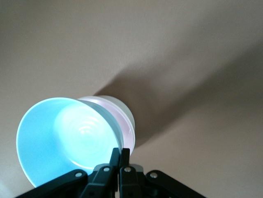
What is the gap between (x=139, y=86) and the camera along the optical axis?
0.835 feet

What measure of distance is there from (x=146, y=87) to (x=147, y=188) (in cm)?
16.5

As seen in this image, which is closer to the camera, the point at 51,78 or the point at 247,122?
the point at 247,122

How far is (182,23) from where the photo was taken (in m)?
0.21

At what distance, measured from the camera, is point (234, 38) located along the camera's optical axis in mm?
203

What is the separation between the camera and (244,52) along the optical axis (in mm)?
203

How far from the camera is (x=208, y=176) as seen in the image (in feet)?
0.87

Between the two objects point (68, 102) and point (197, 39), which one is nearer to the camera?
point (68, 102)

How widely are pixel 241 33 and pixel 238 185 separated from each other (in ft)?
0.76

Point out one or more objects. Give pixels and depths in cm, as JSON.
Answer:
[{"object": "blue bowl", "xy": [68, 140], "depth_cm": 20.7}, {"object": "pink bowl", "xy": [123, 123], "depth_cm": 23.8}]

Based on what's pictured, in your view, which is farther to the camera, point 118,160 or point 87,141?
point 87,141

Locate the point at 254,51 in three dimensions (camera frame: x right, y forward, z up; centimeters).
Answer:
(15.5, 20.1, 6.1)

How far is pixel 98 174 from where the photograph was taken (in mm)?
113

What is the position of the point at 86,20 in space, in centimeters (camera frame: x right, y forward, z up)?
(-7.3, 24.8, 12.5)

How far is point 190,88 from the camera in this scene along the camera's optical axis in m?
0.23

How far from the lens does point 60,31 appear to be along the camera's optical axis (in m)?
0.27

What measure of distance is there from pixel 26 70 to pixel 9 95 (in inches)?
3.06

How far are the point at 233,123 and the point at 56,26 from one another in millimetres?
319
